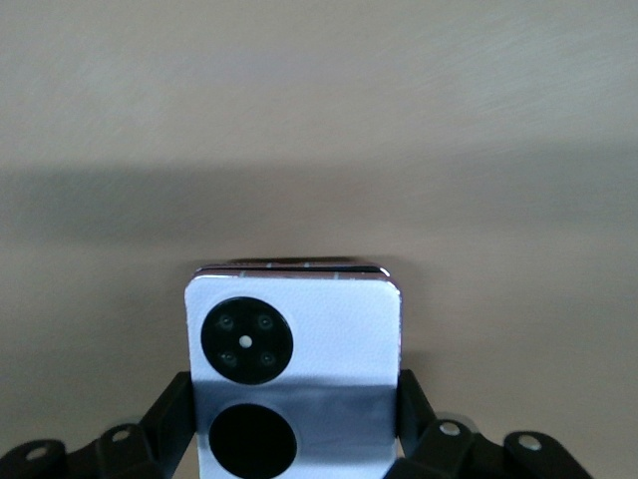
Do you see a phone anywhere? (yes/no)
Yes

